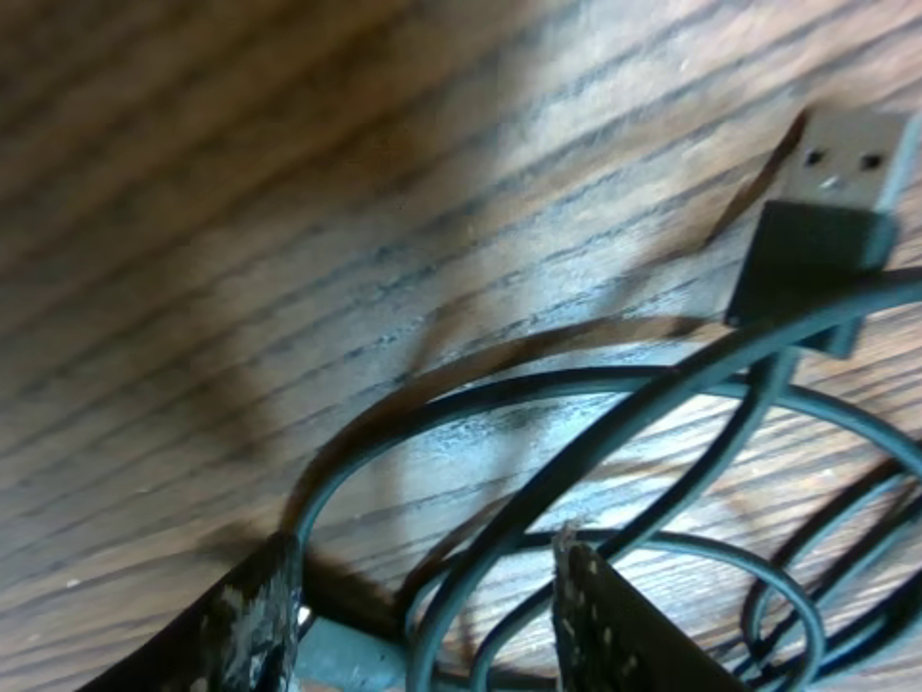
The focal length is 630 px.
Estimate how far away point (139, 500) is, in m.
0.108
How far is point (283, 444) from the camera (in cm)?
10.4
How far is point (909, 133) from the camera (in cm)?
8.1
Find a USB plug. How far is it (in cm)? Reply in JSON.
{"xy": [826, 229], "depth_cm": 8.4}
